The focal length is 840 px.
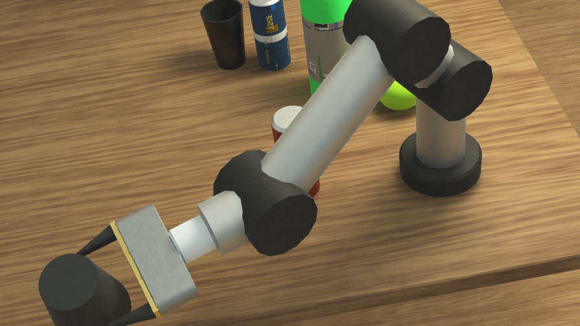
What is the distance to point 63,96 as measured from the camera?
138.3cm

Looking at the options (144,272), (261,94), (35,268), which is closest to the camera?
(144,272)

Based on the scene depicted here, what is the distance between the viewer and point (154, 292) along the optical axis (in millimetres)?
903

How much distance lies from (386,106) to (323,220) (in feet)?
0.750

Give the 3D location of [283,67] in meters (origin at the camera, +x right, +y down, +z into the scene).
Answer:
(-0.010, -0.155, 1.361)

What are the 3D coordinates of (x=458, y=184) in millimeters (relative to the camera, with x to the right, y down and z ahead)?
(223, 29, 1112)

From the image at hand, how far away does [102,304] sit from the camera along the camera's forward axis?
2.925ft

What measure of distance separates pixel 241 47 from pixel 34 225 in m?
0.434

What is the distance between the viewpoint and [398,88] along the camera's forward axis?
121.9 centimetres

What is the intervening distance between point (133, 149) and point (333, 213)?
1.105 ft

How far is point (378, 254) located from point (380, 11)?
317 mm

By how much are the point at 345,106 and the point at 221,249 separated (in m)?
0.211

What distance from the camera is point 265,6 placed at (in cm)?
127.4

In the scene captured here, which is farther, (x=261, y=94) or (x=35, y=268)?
(x=261, y=94)

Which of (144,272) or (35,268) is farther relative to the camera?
(35,268)

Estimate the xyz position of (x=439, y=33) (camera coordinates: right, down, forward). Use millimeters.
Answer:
(166, -143, 932)

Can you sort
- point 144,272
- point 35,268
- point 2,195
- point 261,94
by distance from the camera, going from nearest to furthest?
1. point 144,272
2. point 35,268
3. point 2,195
4. point 261,94

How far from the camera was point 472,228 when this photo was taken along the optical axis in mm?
1084

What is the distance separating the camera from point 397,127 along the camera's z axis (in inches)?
48.79

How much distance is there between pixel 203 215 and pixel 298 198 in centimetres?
10.8

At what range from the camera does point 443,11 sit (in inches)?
56.47

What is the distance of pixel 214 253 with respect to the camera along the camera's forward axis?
1104 mm
